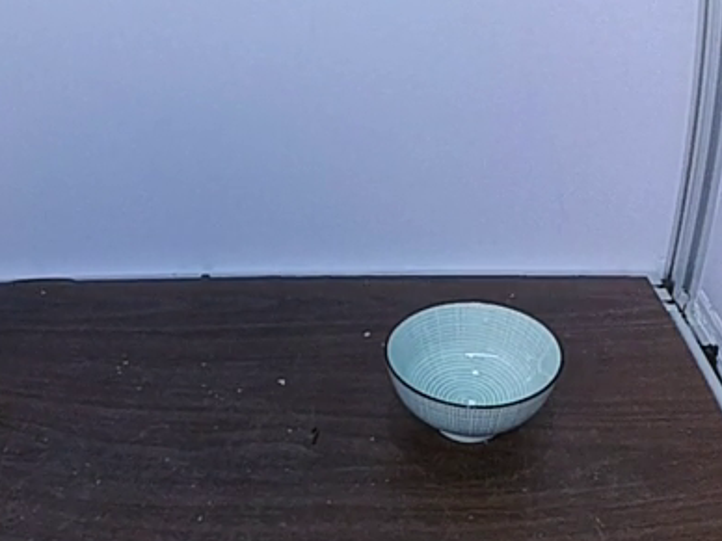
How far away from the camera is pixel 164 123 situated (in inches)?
22.39

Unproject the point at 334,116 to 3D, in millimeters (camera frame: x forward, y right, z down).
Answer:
(557, -23, -139)

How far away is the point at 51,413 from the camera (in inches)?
17.09

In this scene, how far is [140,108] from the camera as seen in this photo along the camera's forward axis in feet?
1.845

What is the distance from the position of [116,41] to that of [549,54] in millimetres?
390

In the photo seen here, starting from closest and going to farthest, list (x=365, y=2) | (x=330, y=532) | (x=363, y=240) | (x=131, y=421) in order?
(x=330, y=532) < (x=131, y=421) < (x=365, y=2) < (x=363, y=240)

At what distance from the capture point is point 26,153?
0.588 metres

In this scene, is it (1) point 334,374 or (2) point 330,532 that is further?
(1) point 334,374

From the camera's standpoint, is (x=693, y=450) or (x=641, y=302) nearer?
(x=693, y=450)

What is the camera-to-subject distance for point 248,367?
0.482 meters

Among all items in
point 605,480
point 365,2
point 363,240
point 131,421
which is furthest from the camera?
point 363,240

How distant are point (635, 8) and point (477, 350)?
13.13 inches

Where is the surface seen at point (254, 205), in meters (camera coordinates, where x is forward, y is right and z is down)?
(0.602, -0.103, -0.063)

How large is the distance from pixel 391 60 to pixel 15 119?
382 millimetres

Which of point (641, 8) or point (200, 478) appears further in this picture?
point (641, 8)

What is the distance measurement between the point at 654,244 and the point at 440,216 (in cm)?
22.1

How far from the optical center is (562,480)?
14.26 inches

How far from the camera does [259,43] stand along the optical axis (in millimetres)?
529

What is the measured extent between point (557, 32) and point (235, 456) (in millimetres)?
429

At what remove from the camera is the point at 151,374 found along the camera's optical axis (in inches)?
18.67

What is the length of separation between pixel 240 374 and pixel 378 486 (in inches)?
6.14

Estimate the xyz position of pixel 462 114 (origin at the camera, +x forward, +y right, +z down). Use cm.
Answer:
(54.8, 9.1, -13.9)

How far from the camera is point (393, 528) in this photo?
0.337m
